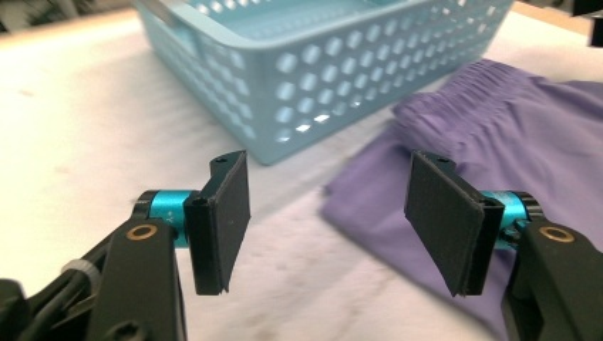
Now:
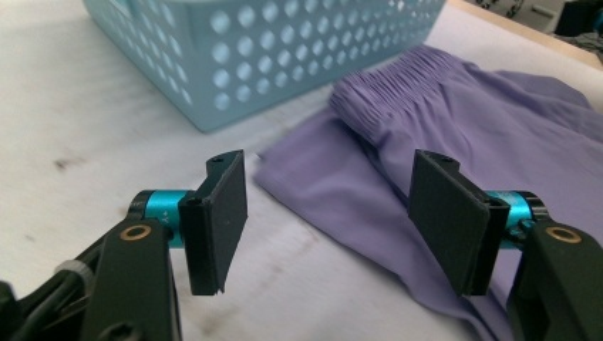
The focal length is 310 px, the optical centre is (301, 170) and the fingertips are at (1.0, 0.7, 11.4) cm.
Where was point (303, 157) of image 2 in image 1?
[370, 188]
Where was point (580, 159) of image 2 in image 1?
out of view
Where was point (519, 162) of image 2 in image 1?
out of view
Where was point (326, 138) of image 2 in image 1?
[392, 168]
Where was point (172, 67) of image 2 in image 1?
[237, 104]
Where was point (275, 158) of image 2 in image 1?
[341, 190]
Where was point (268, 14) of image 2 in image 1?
[331, 49]
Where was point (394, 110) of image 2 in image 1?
[462, 135]
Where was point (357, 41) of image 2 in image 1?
[416, 63]
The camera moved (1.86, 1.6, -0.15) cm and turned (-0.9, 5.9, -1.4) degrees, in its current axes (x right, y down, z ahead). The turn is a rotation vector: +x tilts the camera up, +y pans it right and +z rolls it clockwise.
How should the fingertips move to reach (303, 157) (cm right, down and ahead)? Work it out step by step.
Same point in image 1: (370, 188)
Lens distortion: small
Without the rotation = (370, 188) rotated by (0.9, -5.9, 1.4) degrees = (337, 184)
Disparity in x = 337 - 303 = 34 px
Pixels from centre = 337 - 301 = 36 px
Depth = (focal length · move right - pixels from centre · move ahead) / disparity = (310 · 1.86 - 36 · (-0.15)) / 34 = (576.6 - (-5.4)) / 34 = 582 / 34 = 17.1 cm
Right of the camera = (x - centre x) · depth / focal length = (303 - 301) · 17.1 / 310 = 0.1 cm
Down from the camera = (y - centre y) · depth / focal length = (157 - 170) · 17.1 / 310 = -0.7 cm
Offset = (right, down, depth) - fingertips = (0.1, -0.7, 17.1) - (1.0, 0.7, 11.4) = (-0.9, -1.4, 5.7) cm
Would closing now pinch that exact spot? no
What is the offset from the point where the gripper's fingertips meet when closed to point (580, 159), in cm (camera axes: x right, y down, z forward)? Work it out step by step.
Same point in image 1: out of view, so can't triangulate
Depth by eye ≈ 20.3 cm
Right of the camera ≈ 18.5 cm
Down from the camera ≈ -0.7 cm
Offset = (right, down, depth) - fingertips = (18.5, -0.7, 20.3) - (1.0, 0.7, 11.4) = (17.5, -1.4, 8.9) cm
Would closing now pinch that exact spot? no
